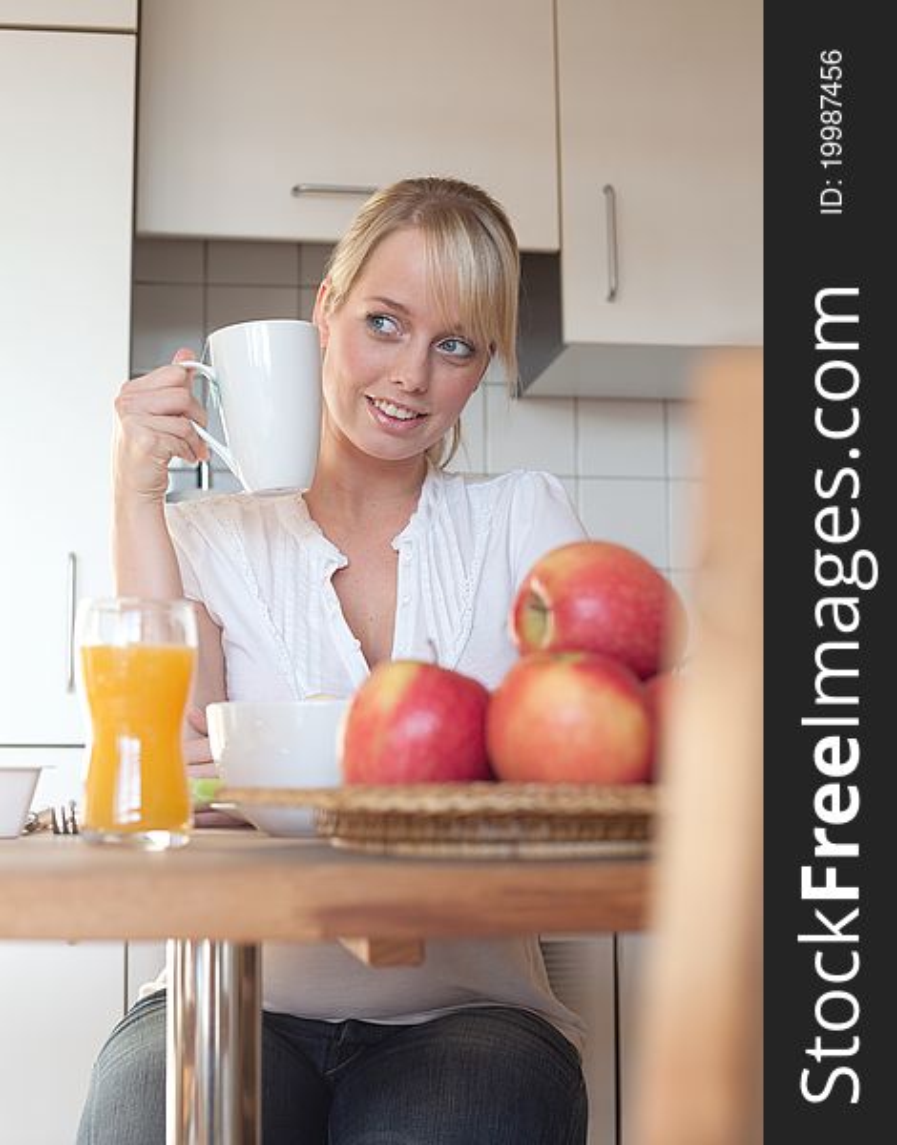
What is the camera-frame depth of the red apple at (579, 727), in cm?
61.3
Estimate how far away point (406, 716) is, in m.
0.646
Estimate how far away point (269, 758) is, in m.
0.803
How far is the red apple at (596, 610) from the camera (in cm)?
68.2
